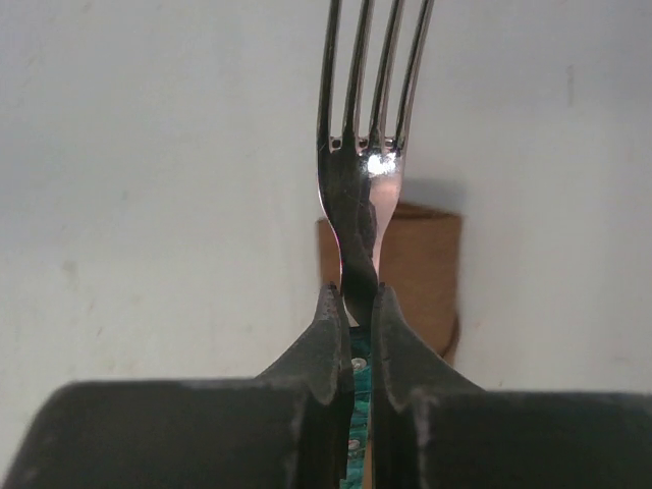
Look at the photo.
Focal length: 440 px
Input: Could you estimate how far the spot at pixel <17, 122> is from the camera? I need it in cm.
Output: Roughly 34.3 cm.
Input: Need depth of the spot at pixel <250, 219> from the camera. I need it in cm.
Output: Roughly 31.4 cm.
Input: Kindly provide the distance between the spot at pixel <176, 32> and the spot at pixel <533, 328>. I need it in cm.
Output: Roughly 31.9 cm.
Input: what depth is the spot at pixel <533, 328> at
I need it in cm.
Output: Roughly 28.2 cm.
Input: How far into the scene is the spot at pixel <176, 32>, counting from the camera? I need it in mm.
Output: Roughly 315 mm.
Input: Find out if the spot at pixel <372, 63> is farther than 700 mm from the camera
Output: No.
